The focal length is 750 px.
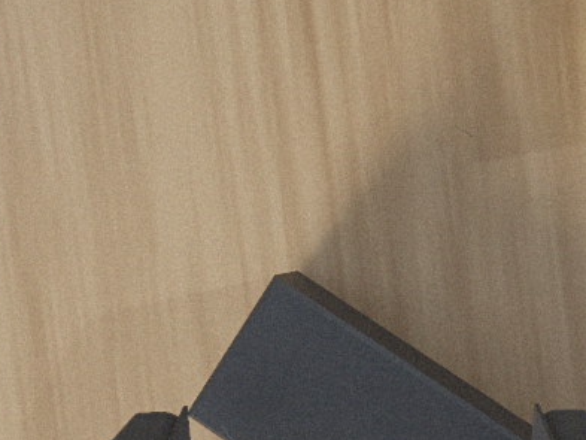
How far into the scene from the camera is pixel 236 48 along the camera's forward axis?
156 mm

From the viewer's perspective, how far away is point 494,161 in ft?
0.476

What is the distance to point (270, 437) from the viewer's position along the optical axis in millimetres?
129

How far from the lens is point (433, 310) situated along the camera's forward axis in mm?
146

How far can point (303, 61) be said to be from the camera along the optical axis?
15.3 centimetres

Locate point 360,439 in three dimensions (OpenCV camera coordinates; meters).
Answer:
(0.011, 0.037, 0.126)

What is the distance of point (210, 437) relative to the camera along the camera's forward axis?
154 millimetres

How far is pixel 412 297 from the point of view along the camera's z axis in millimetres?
147

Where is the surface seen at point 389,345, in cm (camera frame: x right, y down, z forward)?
(1.7, 2.2, 13.2)

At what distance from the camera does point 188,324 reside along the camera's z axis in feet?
0.512

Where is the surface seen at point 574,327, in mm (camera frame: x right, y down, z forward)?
(55, 21, 141)

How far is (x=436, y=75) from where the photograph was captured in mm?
148
